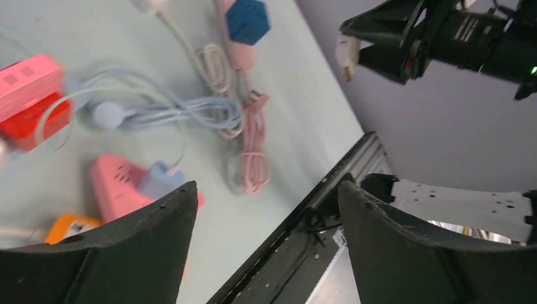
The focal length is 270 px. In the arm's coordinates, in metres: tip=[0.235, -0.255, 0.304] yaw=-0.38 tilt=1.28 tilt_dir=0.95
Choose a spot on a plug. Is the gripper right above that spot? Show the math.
Plug: at (346, 53)
Spot straight below the gripper: (136, 222)
Gap right in the picture ≈ 0.165 m
Gap up in the picture ≈ 0.202 m
Picture right, in the arm's axes = (cos(yaw), sin(yaw)) = (cos(-0.38), sin(-0.38)) = (0.929, -0.371)
Picture up, in the arm's axes = (-sin(yaw), cos(yaw)) = (0.371, 0.929)
Move = gap right × picture right + gap up × picture up = 0.165 × (0.929, -0.371) + 0.202 × (0.371, 0.929) = (0.228, 0.126) m
Goal = tip + move = (0.235, -0.255) + (0.228, 0.126) = (0.463, -0.129) m
Distance to move = √(0.228² + 0.126²) = 0.260 m
Lined up (within 0.02 m)? 0.260 ≥ 0.02, so no
